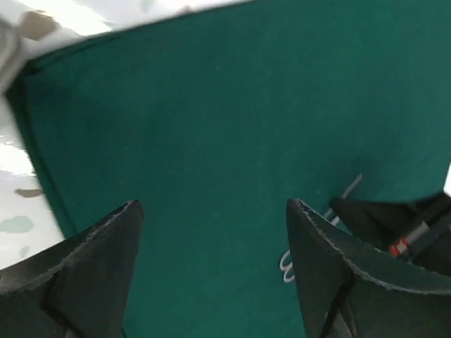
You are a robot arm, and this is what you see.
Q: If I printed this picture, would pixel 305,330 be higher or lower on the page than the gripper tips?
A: Lower.
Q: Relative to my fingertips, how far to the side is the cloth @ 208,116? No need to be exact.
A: 1 cm left.
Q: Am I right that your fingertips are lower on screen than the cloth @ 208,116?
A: Yes.
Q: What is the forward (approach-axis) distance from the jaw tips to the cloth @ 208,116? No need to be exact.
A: 11 cm.
